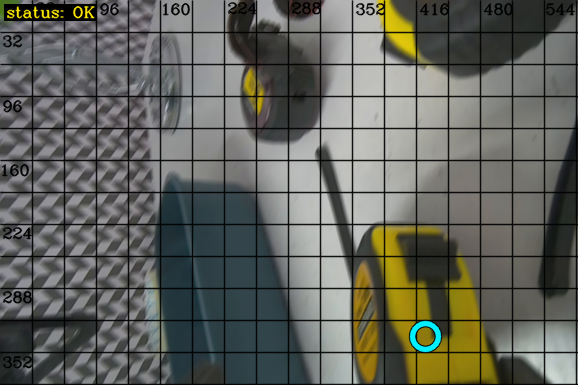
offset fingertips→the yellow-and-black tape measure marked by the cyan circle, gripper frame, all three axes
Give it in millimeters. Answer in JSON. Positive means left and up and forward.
{"left_mm": -18, "up_mm": 19, "forward_mm": -4}

